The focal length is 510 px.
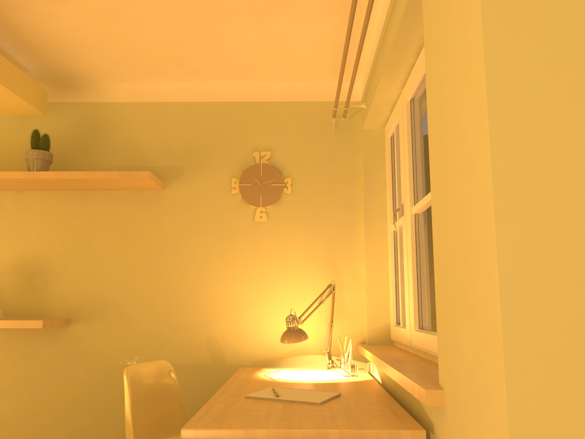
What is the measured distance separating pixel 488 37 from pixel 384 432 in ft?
3.38

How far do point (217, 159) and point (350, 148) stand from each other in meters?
0.81

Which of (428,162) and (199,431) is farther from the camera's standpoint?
(428,162)

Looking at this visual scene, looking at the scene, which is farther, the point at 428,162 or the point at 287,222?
the point at 287,222

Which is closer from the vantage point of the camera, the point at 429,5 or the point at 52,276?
the point at 429,5

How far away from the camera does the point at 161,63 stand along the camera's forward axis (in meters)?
2.86

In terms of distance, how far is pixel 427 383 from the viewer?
144cm

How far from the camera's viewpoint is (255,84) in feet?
10.3

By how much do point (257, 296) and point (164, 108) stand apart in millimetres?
1297

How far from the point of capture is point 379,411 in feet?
5.36

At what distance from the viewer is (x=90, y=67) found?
9.57ft

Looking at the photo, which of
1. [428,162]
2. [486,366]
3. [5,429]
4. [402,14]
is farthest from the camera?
[5,429]

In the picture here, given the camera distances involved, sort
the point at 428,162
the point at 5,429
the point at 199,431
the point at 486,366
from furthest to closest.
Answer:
the point at 5,429, the point at 428,162, the point at 199,431, the point at 486,366

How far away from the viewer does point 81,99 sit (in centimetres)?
316

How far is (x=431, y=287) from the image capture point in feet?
6.73

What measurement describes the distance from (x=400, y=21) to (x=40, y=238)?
93.2 inches

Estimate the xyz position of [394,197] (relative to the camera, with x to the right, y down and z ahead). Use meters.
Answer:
(0.57, -0.12, 2.85)

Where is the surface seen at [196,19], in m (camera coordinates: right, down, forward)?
(-0.46, -0.96, 2.42)

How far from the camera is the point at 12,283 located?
117 inches

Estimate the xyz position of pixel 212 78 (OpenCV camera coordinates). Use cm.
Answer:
(-48, -85, 305)

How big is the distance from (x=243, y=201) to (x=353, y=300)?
878 millimetres

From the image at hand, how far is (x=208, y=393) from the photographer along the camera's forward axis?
112 inches

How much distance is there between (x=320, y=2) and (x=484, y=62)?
4.70 feet
